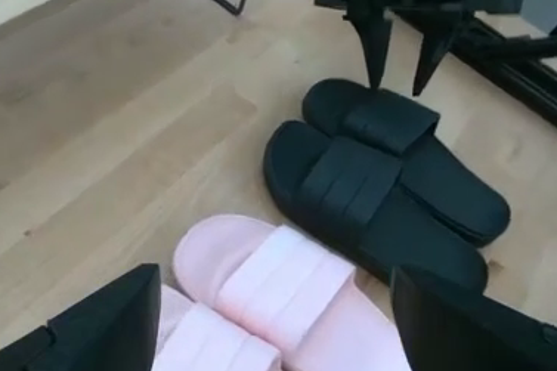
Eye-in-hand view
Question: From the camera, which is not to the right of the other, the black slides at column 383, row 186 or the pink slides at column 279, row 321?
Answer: the pink slides

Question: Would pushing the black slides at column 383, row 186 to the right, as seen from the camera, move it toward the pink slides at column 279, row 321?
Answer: no

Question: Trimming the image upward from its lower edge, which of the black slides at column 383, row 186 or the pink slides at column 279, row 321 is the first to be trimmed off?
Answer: the pink slides

